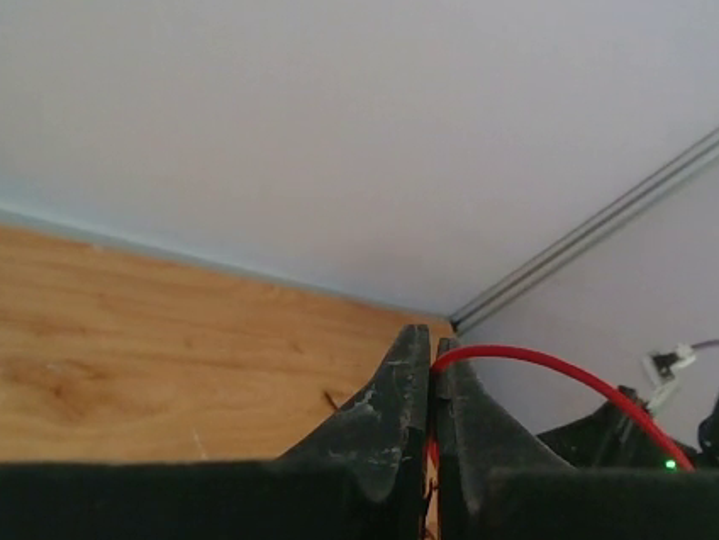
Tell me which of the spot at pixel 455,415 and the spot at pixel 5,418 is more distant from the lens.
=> spot at pixel 5,418
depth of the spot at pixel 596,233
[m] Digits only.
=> 1.033
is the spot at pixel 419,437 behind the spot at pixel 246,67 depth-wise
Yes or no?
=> no
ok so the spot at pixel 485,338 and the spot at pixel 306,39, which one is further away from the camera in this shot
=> spot at pixel 485,338
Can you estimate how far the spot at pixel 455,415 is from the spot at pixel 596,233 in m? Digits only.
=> 1.011
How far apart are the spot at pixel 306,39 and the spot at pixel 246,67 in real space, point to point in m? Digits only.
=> 0.054
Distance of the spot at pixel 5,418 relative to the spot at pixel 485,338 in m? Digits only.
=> 0.808
